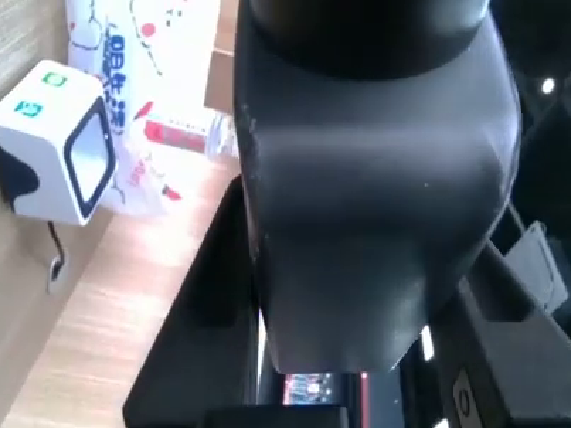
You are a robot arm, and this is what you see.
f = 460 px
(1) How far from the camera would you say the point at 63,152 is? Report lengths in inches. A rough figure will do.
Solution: 15 in
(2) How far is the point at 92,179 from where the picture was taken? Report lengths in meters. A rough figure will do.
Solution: 0.44 m
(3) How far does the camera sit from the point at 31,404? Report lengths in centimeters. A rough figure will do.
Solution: 54 cm
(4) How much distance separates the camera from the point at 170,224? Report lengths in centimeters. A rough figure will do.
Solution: 81 cm
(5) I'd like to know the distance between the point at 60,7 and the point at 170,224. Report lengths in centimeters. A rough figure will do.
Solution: 44 cm
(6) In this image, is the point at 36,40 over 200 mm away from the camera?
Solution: Yes
